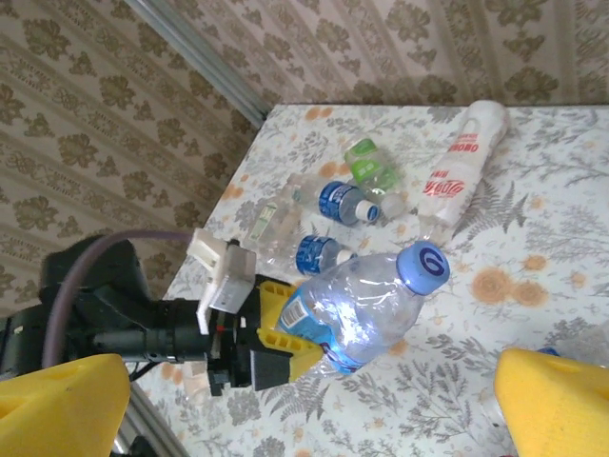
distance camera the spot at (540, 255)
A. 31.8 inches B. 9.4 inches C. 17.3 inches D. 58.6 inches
C
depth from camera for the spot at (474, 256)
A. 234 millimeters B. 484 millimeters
B
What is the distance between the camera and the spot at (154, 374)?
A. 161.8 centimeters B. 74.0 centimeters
B
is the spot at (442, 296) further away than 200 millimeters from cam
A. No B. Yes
B
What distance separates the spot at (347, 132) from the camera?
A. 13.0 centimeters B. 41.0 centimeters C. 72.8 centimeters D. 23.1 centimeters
C
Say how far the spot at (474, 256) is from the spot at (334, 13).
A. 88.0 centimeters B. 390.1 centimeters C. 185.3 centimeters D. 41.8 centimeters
D
